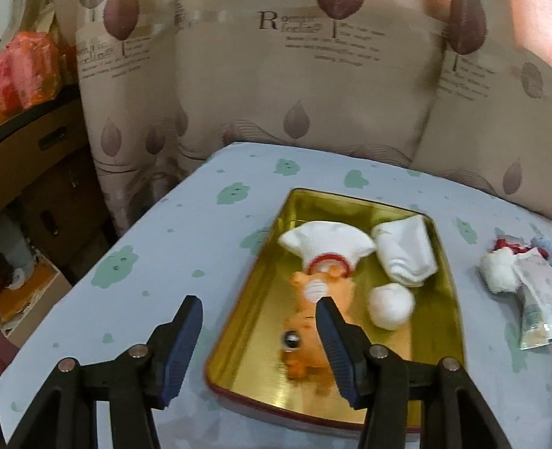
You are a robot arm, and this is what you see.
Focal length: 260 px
The z-distance from the camera to the surface at (158,420) is 5.2 inches.
The distance from the surface at (158,420) to the surface at (368,346) is 6.3 inches.
The distance between the lens and the surface at (208,20) is 14.6 inches.
